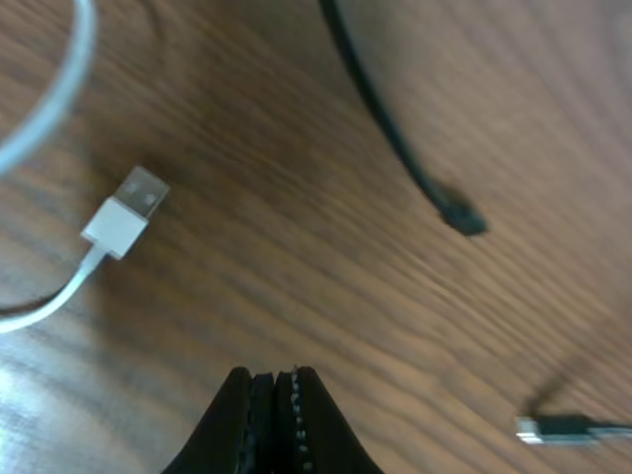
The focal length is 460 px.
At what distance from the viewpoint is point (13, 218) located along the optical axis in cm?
12.3

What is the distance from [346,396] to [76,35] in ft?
0.499

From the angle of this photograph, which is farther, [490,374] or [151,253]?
[490,374]

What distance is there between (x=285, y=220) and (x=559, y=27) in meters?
0.152

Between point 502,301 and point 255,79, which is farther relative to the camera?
point 502,301

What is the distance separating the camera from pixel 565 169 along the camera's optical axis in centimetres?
21.3

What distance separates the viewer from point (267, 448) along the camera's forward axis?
78 millimetres

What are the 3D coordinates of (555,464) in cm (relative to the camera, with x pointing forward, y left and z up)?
(22.4, -11.2, -10.7)

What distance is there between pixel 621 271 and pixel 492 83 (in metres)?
0.117

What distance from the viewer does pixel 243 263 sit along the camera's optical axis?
15.3 centimetres

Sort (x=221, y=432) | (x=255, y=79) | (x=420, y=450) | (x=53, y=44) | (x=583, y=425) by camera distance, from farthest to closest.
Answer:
1. (x=583, y=425)
2. (x=420, y=450)
3. (x=255, y=79)
4. (x=53, y=44)
5. (x=221, y=432)

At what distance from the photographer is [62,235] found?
0.129 metres

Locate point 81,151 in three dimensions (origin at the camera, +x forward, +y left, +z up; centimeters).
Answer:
(12.9, 7.0, 2.6)

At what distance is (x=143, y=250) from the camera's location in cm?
13.9

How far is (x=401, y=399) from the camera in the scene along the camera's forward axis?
184 mm

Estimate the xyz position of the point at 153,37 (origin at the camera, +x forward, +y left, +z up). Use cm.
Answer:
(13.6, 5.1, 6.2)

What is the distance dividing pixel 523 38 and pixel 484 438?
0.171 metres

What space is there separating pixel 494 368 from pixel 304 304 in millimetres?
96

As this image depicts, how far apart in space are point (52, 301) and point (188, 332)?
0.042 meters

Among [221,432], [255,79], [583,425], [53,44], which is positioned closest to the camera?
[221,432]

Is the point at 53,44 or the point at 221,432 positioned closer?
the point at 221,432

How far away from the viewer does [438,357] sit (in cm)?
19.0

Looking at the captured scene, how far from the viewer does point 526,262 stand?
20.7 centimetres
